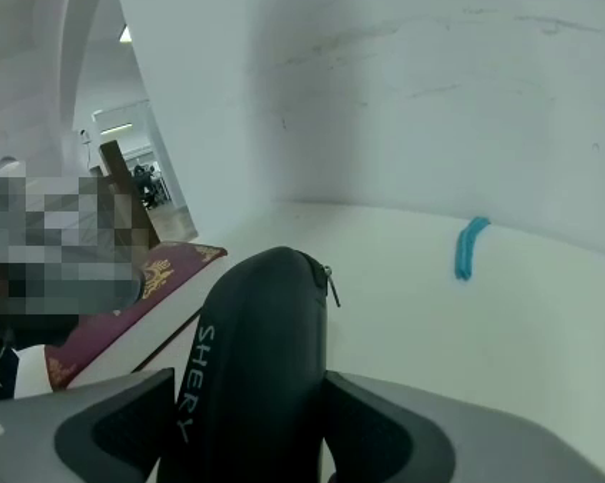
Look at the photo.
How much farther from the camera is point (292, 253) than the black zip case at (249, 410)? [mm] 48 mm
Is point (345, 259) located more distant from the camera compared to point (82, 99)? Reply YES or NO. NO
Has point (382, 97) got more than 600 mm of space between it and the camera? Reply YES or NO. NO
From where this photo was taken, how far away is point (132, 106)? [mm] 3087 mm
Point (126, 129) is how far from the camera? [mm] 3271 mm
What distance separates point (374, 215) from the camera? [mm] 358 mm
